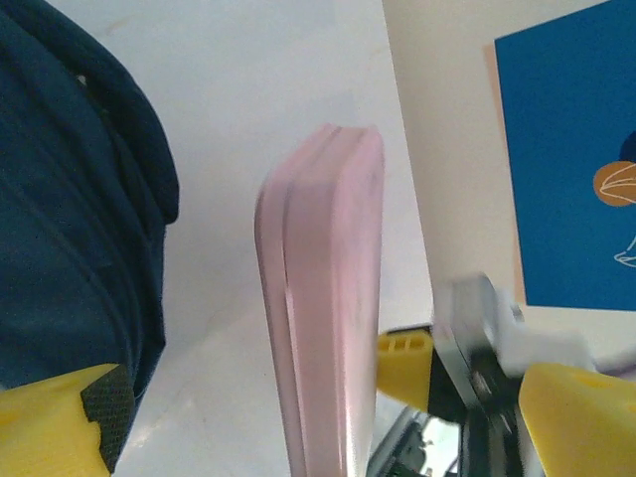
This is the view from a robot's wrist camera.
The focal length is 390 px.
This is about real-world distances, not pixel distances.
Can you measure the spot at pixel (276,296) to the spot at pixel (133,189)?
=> 11.4 cm
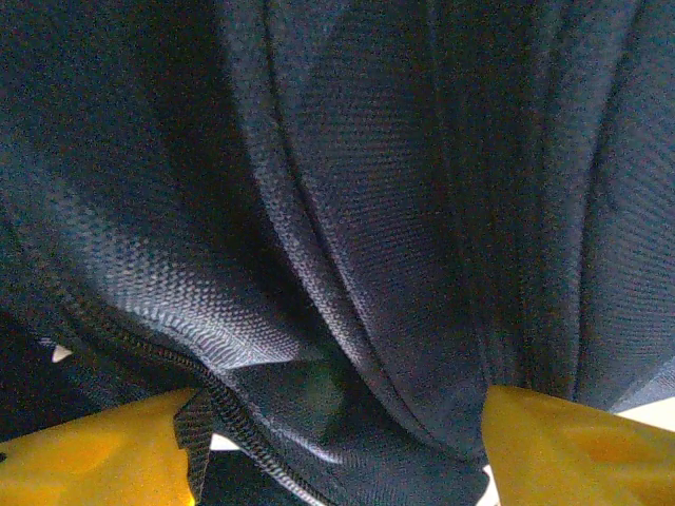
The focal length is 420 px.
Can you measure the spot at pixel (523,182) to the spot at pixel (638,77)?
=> 2.3 cm
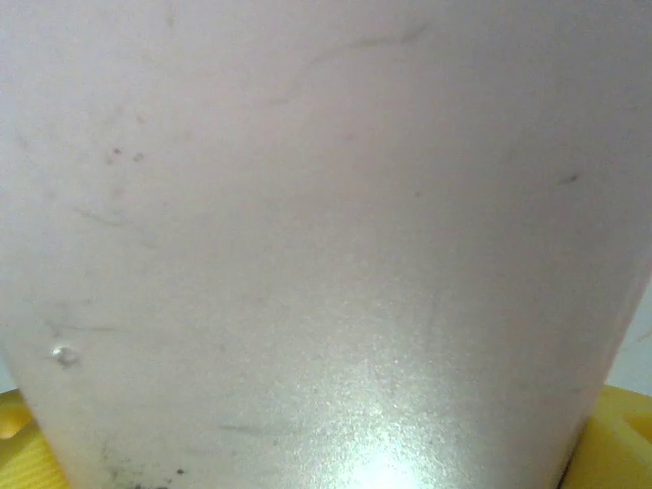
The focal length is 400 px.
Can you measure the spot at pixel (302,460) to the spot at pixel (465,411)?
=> 2.8 cm
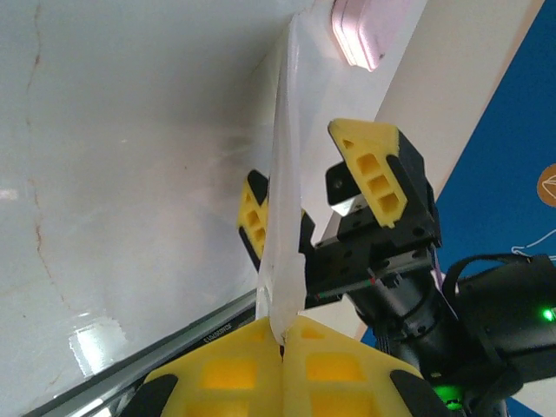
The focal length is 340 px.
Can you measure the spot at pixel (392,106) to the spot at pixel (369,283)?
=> 43.1 cm
